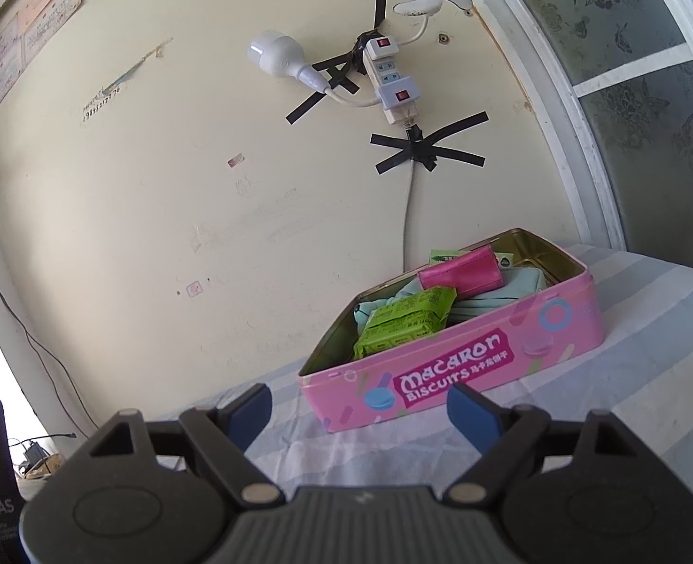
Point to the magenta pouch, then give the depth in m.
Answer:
[463, 271], 0.384 m

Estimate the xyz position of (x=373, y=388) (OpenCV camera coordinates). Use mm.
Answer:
(23, 95, 300)

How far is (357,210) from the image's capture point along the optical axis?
1.932 feet

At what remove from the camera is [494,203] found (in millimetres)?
575

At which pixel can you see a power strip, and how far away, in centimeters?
[393,83], 48.0 centimeters

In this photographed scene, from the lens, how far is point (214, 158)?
0.576 meters

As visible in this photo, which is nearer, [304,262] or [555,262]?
[555,262]

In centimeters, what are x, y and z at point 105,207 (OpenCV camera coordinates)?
(-50.7, -16.7, 59.9)

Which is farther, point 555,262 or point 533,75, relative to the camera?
point 533,75

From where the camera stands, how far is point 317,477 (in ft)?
0.889

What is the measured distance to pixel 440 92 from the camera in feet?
1.769

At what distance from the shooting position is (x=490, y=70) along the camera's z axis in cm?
52.3

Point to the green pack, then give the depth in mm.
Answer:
(402, 320), 368 mm

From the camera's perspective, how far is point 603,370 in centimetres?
21.0

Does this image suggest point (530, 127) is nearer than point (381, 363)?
No

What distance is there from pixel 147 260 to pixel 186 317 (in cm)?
14.2

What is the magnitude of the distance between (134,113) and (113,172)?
129mm

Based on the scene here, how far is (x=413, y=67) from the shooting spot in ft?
1.741

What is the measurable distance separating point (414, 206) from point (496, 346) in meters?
0.370

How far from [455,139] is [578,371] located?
0.459 meters
